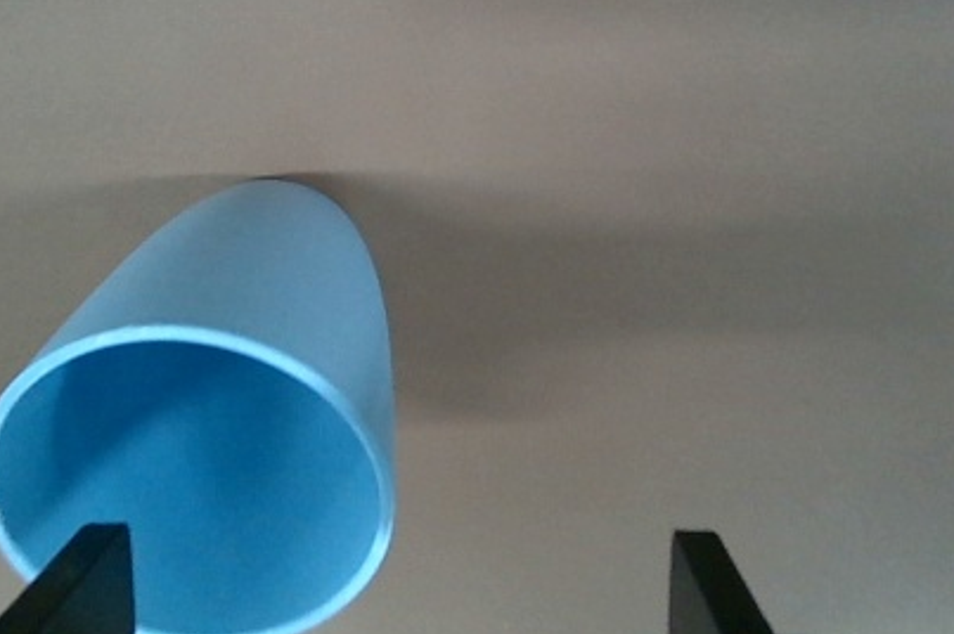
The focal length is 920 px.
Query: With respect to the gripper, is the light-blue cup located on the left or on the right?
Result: left
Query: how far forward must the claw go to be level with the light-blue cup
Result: about 8.1 centimetres
